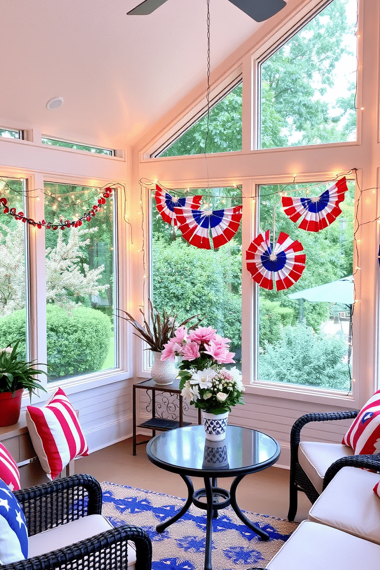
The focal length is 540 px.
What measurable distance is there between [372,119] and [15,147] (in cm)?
259

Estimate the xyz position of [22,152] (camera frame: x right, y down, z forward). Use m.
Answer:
(-1.23, -0.97, 4.06)

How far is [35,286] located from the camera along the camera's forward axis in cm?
420

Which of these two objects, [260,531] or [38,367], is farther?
[38,367]

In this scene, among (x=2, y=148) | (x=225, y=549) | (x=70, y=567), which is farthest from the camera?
(x=2, y=148)

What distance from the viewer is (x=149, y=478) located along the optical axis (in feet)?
13.4

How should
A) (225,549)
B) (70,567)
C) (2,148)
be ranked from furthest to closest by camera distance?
1. (2,148)
2. (225,549)
3. (70,567)

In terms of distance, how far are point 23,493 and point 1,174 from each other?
242cm

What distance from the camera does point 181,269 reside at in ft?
16.0

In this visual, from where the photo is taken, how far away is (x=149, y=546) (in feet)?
6.98

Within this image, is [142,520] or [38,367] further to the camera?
[38,367]

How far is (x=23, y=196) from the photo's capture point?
4.15 meters

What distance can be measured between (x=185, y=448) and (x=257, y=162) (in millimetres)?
2398

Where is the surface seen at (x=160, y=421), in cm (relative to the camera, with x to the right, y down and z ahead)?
(-26, 119, 472)

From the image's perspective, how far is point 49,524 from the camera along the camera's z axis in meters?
2.46

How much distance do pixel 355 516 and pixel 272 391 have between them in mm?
1971

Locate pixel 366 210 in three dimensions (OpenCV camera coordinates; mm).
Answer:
(1292, -545, 3944)

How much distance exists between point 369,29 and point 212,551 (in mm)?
3608

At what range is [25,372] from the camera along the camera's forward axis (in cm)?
354

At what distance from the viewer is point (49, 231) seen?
434 centimetres

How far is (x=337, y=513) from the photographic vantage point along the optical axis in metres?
2.41

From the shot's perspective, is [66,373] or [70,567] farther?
[66,373]

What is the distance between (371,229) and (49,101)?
98.9 inches
